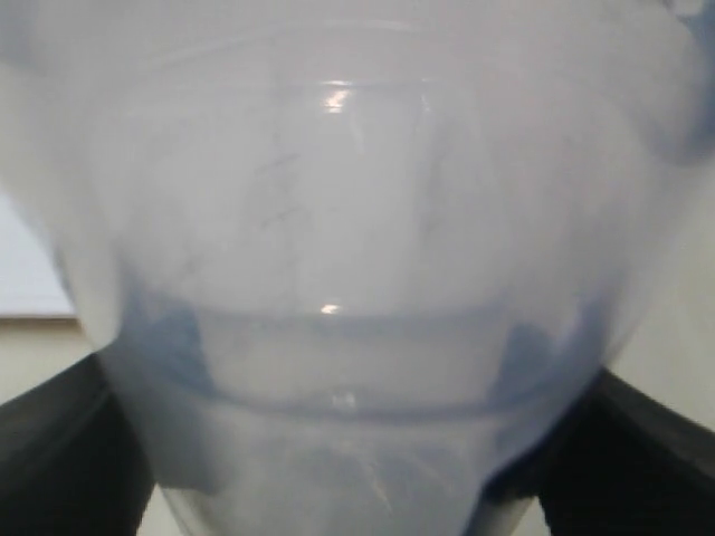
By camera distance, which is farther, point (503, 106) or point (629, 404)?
point (503, 106)

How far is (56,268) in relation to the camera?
0.739 ft

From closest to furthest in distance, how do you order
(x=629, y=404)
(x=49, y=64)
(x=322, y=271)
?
(x=629, y=404), (x=322, y=271), (x=49, y=64)

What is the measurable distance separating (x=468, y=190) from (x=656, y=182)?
0.088 m

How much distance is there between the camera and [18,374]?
0.637 ft

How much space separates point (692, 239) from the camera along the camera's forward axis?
0.232 metres

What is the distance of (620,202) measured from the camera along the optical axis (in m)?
0.249

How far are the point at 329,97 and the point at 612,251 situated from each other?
15.3 cm

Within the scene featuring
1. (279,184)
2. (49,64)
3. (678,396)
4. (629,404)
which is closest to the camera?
(629,404)

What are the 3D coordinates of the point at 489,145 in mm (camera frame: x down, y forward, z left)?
(-47, 268, -66)

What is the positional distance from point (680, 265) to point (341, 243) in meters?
0.135

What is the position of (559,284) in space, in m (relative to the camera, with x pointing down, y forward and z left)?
(0.017, 0.219, -0.081)

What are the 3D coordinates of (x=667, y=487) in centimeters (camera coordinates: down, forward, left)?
(3.2, 7.3, -4.1)

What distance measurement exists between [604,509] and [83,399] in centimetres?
8.0

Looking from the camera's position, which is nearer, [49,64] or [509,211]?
[509,211]

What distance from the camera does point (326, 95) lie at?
28.4cm

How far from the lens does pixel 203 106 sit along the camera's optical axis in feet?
0.912

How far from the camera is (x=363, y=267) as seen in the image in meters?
0.217

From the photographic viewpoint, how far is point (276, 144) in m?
0.263

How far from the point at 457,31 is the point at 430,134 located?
0.081 m

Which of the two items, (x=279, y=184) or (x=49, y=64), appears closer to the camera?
(x=279, y=184)

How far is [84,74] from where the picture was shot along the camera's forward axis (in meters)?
0.285

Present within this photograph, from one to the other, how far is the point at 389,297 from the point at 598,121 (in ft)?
0.513
